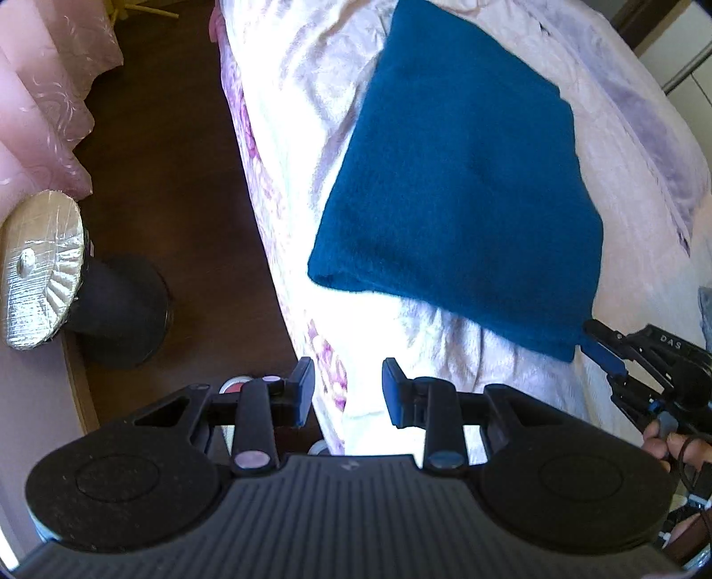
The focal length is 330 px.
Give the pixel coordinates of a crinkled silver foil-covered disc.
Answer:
(42, 272)

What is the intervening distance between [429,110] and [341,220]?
0.472 ft

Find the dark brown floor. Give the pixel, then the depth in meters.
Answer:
(178, 134), 0.794 meters

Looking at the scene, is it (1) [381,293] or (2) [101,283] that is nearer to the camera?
(1) [381,293]

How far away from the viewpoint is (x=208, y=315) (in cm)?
73.0

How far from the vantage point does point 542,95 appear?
1.061ft

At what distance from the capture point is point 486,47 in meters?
0.324

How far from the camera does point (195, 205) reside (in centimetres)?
76.8

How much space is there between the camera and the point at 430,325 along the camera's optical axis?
0.254m

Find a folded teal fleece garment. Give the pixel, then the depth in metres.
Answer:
(463,178), 0.259 metres

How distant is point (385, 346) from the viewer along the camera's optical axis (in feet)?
0.847

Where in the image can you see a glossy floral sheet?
[285,187]

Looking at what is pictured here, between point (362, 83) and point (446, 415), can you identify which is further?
point (362, 83)

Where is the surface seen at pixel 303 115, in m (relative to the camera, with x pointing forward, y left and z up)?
(0.297, 0.046, 0.170)

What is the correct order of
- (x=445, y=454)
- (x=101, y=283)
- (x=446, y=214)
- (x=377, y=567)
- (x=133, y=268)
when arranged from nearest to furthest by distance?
(x=377, y=567)
(x=445, y=454)
(x=446, y=214)
(x=101, y=283)
(x=133, y=268)

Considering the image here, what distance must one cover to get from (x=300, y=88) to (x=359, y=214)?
0.580ft

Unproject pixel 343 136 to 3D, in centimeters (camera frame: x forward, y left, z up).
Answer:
(29.2, 0.6, 14.2)

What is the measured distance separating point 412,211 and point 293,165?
0.459 feet

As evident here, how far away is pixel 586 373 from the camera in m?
0.286

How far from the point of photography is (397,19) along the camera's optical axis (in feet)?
1.018

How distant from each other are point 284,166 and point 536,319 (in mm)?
303

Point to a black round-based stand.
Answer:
(120, 307)
